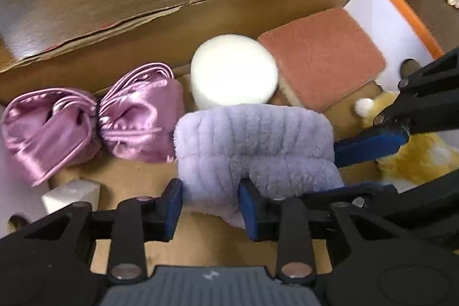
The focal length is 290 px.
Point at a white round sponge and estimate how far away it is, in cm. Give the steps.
Pixel: (232, 70)
Endpoints: (190, 74), (276, 65)
Size in the image = √((276 − 190)² + (74 − 65)²) = 86 px
True size ≈ 5.9 cm
Distance = focal length × true size / size in the image = 290 × 5.9 / 86 = 19.9 cm
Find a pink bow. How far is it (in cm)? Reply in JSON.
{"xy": [52, 128], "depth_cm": 14.0}
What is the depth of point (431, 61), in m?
0.180
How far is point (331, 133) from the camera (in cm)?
15.8
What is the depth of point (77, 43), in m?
0.153
